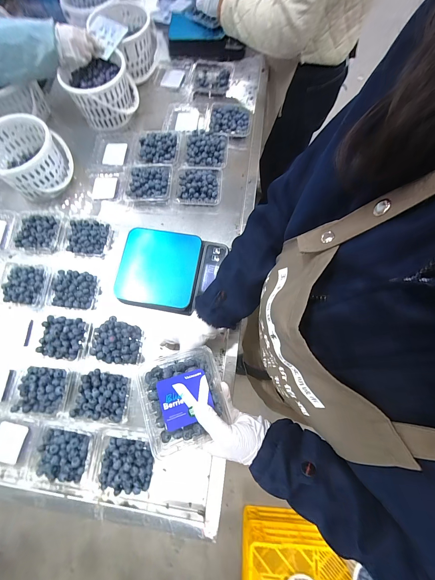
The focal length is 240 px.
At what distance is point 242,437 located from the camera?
0.308 meters

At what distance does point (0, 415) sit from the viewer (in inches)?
19.75

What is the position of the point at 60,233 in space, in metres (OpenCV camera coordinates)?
(-0.422, -0.150, 0.642)

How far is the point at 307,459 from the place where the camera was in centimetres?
29.9

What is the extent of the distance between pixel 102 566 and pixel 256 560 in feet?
2.393

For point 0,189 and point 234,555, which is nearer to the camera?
point 0,189

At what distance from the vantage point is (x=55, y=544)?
1.133m

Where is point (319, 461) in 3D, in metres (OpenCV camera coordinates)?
(0.123, 0.211, 0.297)

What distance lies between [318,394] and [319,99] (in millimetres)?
1013

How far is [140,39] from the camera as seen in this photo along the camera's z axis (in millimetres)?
728

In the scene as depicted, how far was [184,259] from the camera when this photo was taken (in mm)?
576

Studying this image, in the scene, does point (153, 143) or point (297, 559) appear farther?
point (297, 559)

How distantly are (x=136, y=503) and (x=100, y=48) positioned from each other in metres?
1.103

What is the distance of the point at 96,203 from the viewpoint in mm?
681

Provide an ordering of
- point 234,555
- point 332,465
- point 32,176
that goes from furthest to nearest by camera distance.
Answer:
1. point 234,555
2. point 32,176
3. point 332,465

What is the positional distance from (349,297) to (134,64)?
3.182 ft

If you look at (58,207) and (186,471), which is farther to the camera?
(58,207)

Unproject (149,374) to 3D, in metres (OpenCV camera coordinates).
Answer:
(-0.098, 0.121, 0.339)

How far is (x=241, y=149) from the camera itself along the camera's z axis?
74.0cm

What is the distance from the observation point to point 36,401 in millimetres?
497

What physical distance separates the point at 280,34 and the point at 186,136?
0.303 meters

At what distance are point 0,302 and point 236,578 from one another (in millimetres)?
1540

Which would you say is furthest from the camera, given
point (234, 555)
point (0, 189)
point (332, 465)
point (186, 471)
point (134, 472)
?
point (234, 555)
